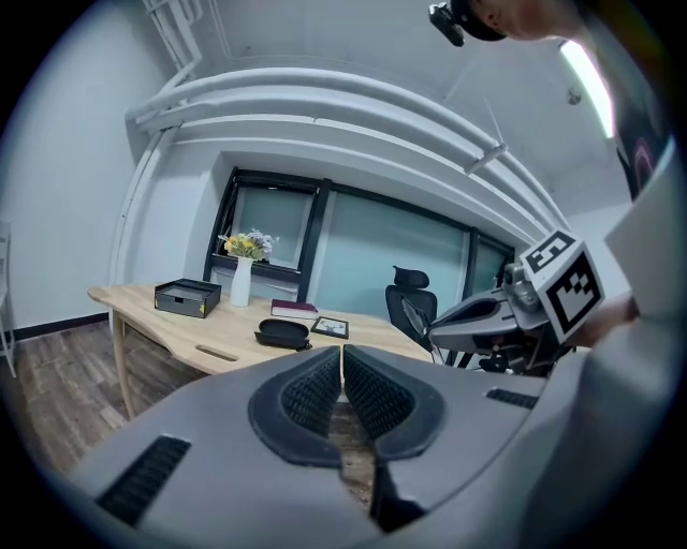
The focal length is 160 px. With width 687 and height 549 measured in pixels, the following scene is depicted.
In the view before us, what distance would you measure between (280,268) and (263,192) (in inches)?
31.14

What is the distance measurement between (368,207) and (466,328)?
1487 millimetres

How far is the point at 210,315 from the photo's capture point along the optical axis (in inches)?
19.67

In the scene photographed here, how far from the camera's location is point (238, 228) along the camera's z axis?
1406 mm

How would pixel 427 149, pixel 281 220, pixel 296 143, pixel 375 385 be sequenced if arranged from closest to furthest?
pixel 375 385 < pixel 427 149 < pixel 296 143 < pixel 281 220

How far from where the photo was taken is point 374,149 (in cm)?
108.5

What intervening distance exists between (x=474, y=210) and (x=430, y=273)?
0.770 meters

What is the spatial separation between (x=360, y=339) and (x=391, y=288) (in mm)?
521

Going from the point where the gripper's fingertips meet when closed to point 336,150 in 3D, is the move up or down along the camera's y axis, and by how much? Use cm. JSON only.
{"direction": "up", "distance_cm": 99.3}

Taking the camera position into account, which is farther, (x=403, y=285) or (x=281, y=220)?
(x=281, y=220)

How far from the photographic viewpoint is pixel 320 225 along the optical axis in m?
1.341

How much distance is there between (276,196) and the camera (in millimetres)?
1422

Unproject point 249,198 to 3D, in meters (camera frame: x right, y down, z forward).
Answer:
(-0.913, -0.711, 1.391)

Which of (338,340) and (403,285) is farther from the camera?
(403,285)

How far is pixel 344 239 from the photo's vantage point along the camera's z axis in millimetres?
1454

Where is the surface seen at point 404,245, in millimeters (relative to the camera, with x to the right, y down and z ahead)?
(604, -254, 1515)

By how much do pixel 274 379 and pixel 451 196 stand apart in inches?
65.91

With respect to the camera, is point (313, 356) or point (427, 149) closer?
point (313, 356)

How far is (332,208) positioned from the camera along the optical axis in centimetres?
143.2

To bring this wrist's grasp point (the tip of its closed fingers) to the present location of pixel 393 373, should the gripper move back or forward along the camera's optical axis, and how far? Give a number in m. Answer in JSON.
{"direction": "back", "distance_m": 0.038}

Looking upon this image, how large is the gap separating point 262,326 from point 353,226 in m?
1.191

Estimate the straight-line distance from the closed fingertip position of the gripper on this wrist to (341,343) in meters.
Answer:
0.502

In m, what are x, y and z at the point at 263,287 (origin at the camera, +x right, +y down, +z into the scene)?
(-0.690, 0.150, 1.330)

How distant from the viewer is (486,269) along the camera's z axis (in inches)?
67.91

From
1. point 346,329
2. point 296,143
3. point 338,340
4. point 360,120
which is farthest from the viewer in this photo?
point 296,143

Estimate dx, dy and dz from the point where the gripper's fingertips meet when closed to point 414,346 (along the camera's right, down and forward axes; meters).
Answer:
(0.306, 0.277, 0.519)

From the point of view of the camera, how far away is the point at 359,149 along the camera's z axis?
1100mm
